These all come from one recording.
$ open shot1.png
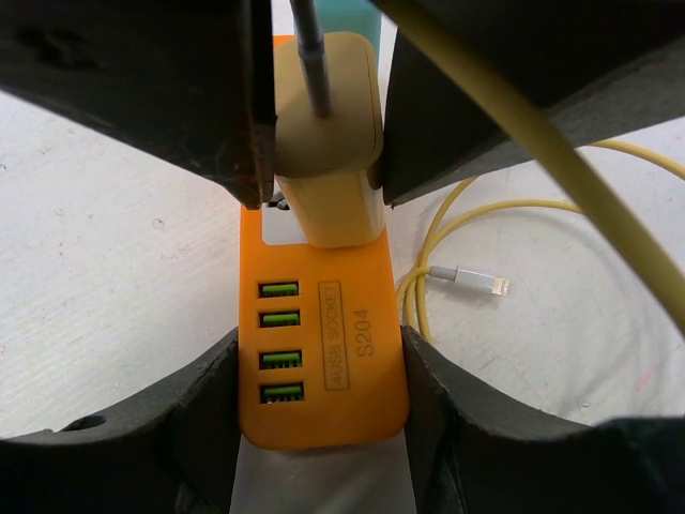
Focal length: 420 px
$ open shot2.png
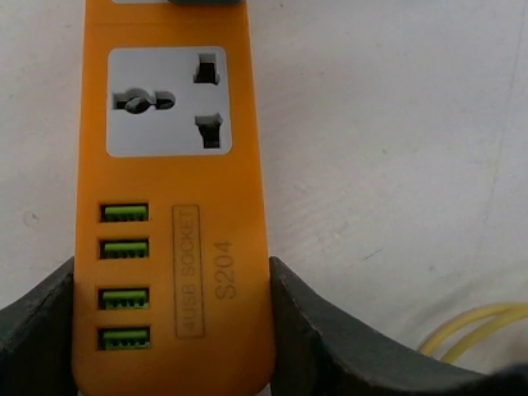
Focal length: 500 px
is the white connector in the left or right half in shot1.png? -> right
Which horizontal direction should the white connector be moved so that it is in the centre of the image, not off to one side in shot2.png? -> right
